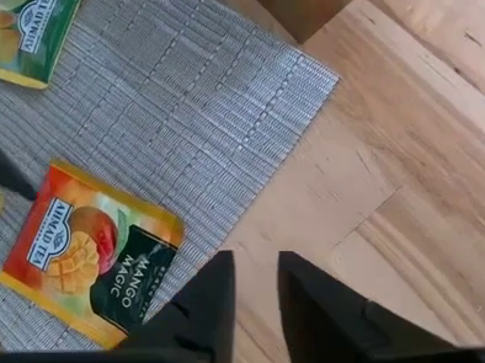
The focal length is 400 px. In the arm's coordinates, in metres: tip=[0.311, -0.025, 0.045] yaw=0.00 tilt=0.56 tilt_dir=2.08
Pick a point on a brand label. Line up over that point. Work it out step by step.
Brand label: at (53, 234)
Going straight down, the gripper lands at: (284, 260)
Error right in the picture ≈ -0.103 m
Error up in the picture ≈ 0.010 m
Picture right, in the arm's axes = (cos(yaw), sin(yaw)) = (cos(0.00), sin(0.00)) = (1.000, 0.000)
Picture up, in the arm's axes = (-sin(yaw), cos(yaw)) = (0.000, 1.000)
Move = error right × picture right + error up × picture up = -0.103 × (1.000, 0.000) + 0.010 × (0.000, 1.000) = (-0.103, 0.010) m
New position = tip + move = (0.311, -0.025) + (-0.103, 0.010) = (0.208, -0.015) m
Distance to move = √((-0.103)² + 0.010²) = 0.103 m
Lined up to begin with (within 0.02 m)? 0.103 ≥ 0.02, so no
